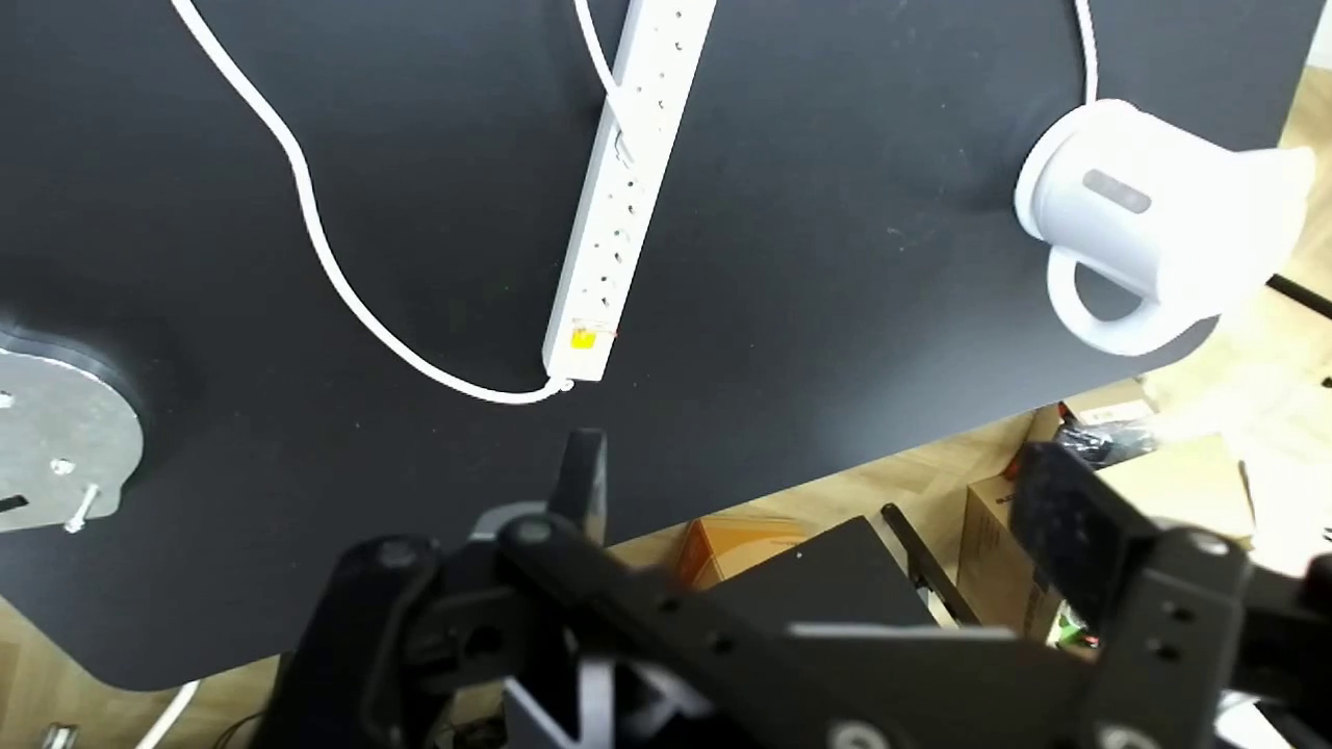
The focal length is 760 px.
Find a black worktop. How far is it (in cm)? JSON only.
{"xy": [813, 292], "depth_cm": 73.4}
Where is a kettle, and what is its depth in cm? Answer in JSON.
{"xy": [1159, 225], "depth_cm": 63.8}
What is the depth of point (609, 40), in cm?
55.5
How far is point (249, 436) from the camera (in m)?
0.658
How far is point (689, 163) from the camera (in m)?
0.627
